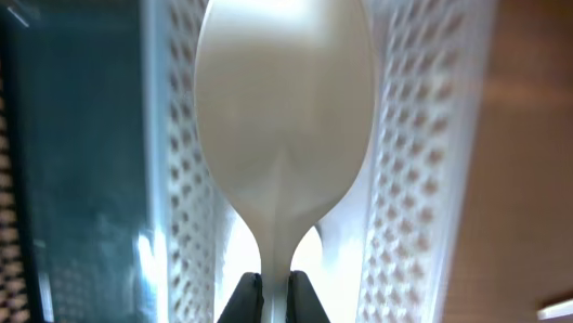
Q1. what depth is point (478, 57) at
Round it. Tell me briefly.
A1. The distance from the camera to point (478, 57) is 22 centimetres.

Q2. Estimate the camera's range to the white spoon at (284, 119). Round it. Tell me briefly.
A2. From the lens, the white spoon at (284, 119) is about 8 centimetres away.

Q3. What's the camera's distance to point (129, 86)? Round it. Tell me briefly.
A3. Measured from the camera, point (129, 86) is 22 centimetres away.

